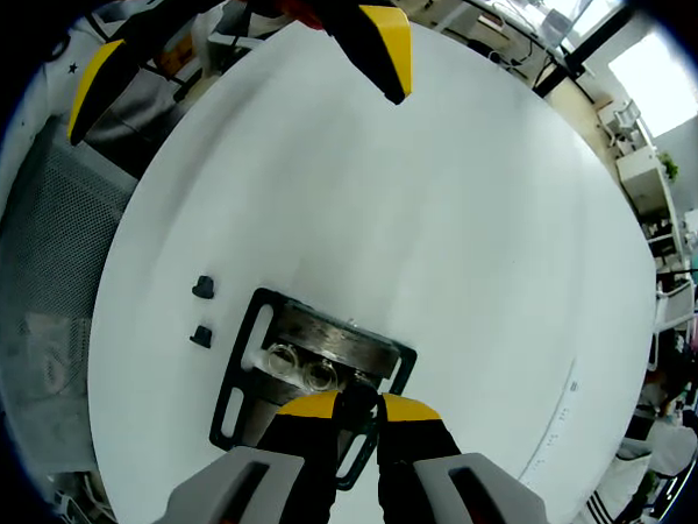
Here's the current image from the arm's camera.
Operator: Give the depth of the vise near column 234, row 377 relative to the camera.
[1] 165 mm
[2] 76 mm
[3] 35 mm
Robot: 1
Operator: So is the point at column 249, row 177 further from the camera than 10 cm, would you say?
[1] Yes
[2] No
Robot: 1
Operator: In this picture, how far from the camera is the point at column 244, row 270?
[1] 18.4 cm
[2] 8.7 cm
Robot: 1
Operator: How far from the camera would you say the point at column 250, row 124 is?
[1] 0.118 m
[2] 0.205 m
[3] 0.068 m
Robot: 2
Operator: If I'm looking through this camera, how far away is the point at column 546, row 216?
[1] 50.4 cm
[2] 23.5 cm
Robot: 2
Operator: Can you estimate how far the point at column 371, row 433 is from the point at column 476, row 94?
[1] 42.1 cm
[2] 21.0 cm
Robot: 1
